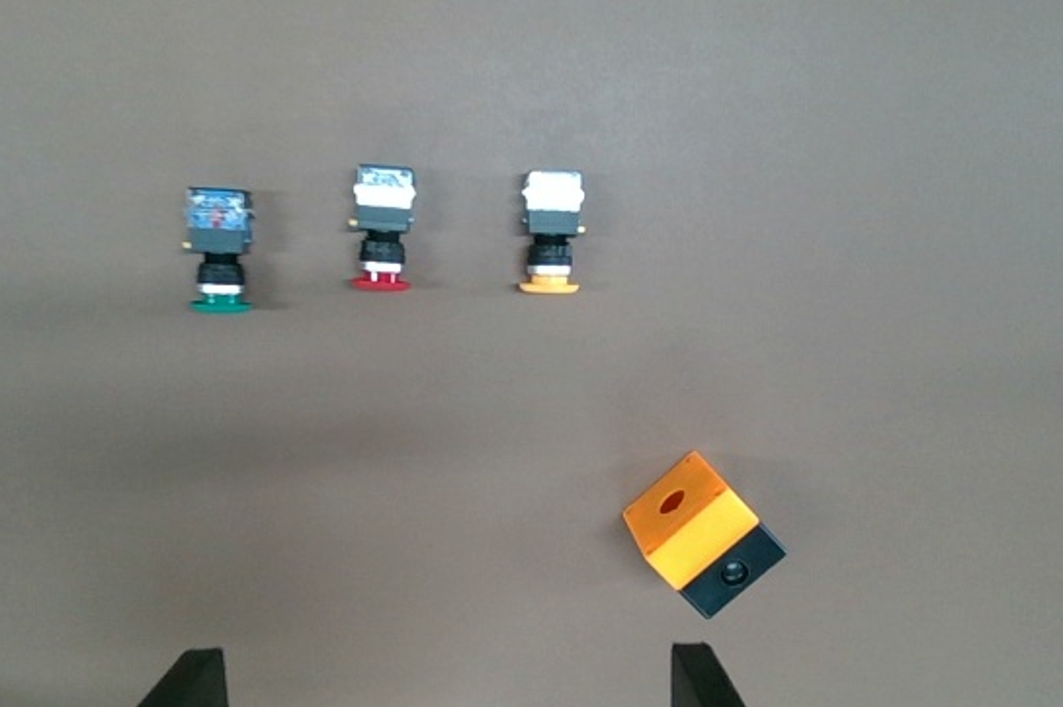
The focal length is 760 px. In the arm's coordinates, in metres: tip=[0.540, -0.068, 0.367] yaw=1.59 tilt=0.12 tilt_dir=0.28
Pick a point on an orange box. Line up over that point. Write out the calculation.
Orange box: pixel (702, 530)
Going straight down, the gripper lands at: (461, 347)
Gap right in the picture: about 0.154 m
Gap up in the picture: about -0.110 m
Picture right, in the arm's axes = (cos(yaw), sin(yaw)) = (cos(1.59), sin(1.59)) = (-0.019, 1.000)
Picture up, in the arm's axes = (-sin(yaw), cos(yaw)) = (-1.000, -0.019)
Move = gap right * picture right + gap up * picture up = 0.154 * (-0.019, 1.000) + (-0.110) * (-1.000, -0.019) = (0.107, 0.156) m
Target = tip + move = (0.540, -0.068) + (0.107, 0.156) = (0.647, 0.088) m
Length of the move = sqrt(0.107^2 + 0.156^2) = 0.189 m
Lined up before moving (within 0.02 m)? 0.189 >= 0.02, so no
